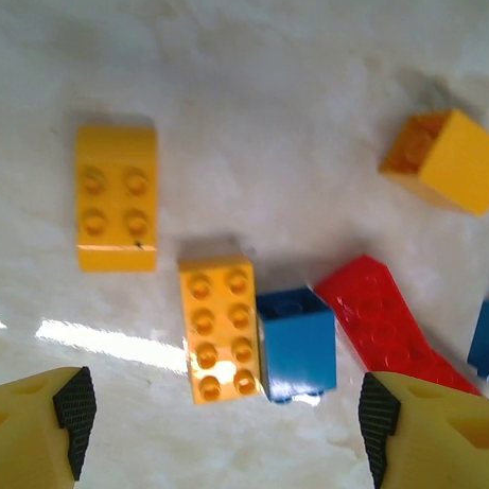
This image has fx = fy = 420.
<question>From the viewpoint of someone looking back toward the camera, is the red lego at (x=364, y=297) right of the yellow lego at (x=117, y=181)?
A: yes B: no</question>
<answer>B</answer>
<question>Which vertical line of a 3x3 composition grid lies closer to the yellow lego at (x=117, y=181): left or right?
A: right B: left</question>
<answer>B</answer>
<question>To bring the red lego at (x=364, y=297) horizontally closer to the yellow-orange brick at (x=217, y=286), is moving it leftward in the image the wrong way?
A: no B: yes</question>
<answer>A</answer>
